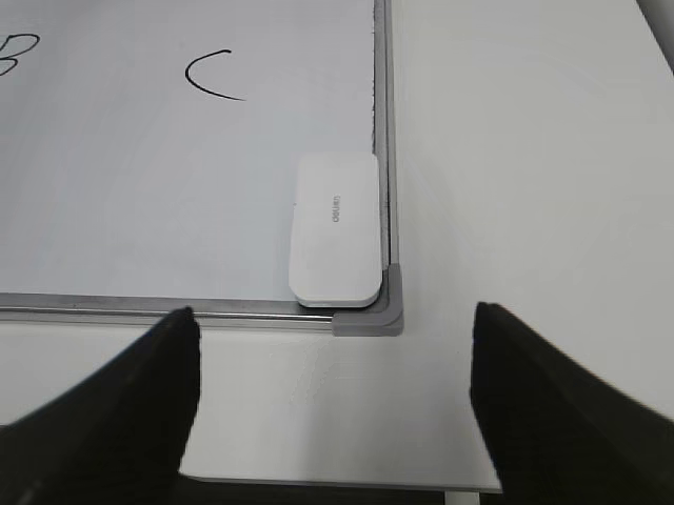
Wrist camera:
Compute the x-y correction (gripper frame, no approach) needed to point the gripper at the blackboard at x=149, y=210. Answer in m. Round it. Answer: Left 0.14 m, then down 0.08 m
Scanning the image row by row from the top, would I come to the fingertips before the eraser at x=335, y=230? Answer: No
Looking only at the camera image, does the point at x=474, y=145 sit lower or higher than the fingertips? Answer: Higher
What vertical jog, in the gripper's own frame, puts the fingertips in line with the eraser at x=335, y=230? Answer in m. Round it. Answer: Down 0.08 m
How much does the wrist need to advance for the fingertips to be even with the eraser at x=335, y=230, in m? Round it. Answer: 0.23 m
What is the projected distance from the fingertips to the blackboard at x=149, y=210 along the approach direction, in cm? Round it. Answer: 28 cm
